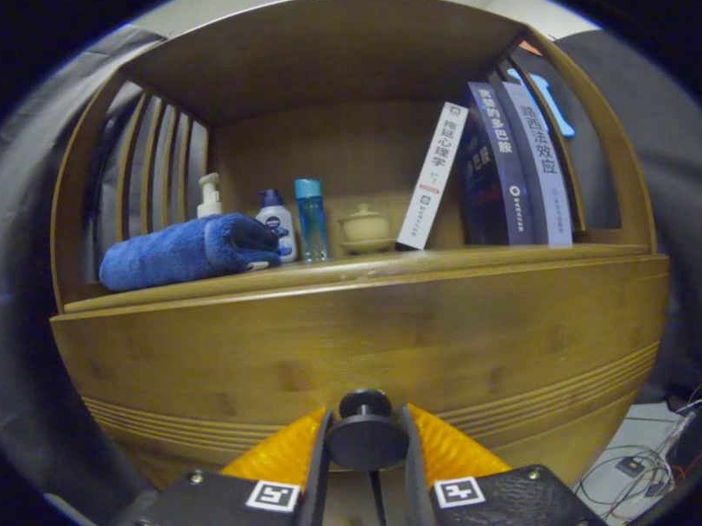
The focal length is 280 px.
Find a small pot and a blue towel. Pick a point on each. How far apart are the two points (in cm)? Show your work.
Small pot: at (366, 225), depth ~ 37.4 cm
Blue towel: at (217, 245), depth ~ 19.6 cm
Offset across the image ~ 13.5 cm
Depth offset = 37.4 - 19.6 = 17.8 cm
Distance = sqrt(offset across the image**2 + depth offset**2) = sqrt(13.5**2 + 17.8**2) = 22.3 cm
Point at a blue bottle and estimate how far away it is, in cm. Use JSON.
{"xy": [309, 189], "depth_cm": 37.6}
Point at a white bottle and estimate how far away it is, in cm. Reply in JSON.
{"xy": [275, 215], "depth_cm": 39.7}
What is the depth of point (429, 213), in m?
0.315
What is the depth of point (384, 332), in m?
0.138
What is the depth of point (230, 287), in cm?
14.0
